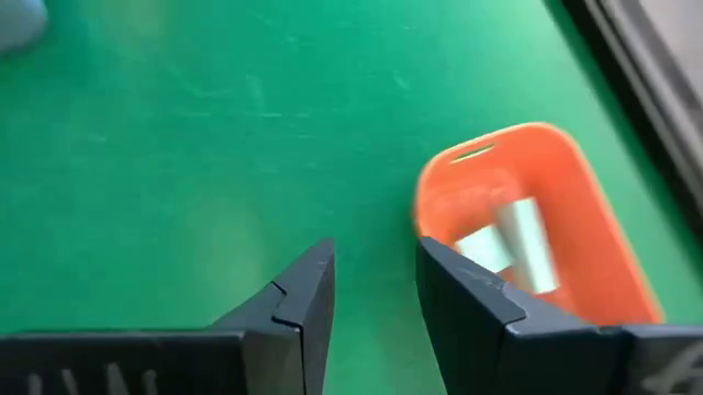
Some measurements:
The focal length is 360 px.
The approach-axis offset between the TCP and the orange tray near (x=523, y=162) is 0.14 m.
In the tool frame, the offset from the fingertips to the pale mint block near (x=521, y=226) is 0.10 m to the right, 0.05 m down and 0.12 m forward.
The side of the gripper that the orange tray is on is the right.
